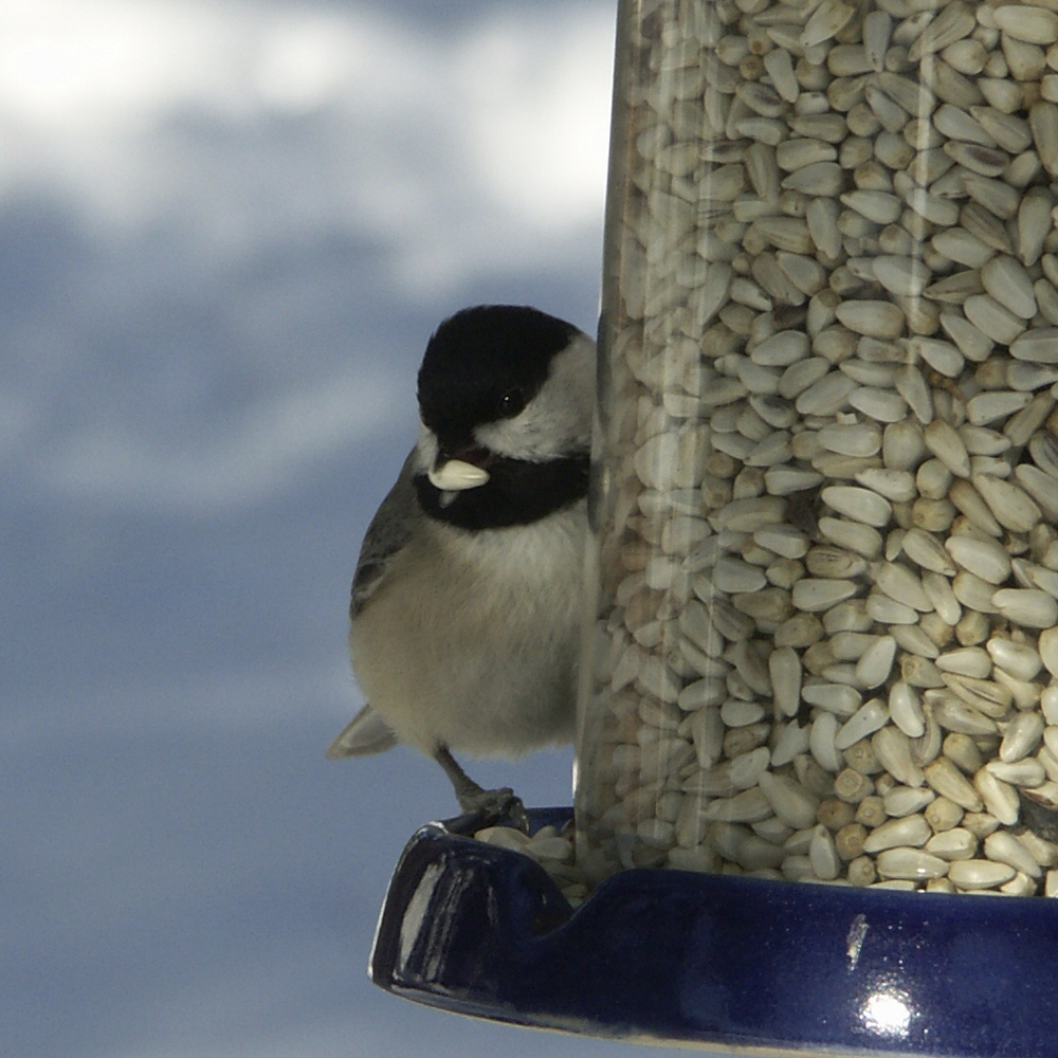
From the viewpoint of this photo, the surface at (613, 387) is 34.7 cm away.
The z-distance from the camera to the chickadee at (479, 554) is 39.7 cm.
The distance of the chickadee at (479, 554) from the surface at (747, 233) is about 9.2 cm.
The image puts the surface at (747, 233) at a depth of 32.2 cm.
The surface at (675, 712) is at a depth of 32.9 cm.
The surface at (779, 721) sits 31.9 cm from the camera.
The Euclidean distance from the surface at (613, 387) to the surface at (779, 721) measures 5.5 cm.
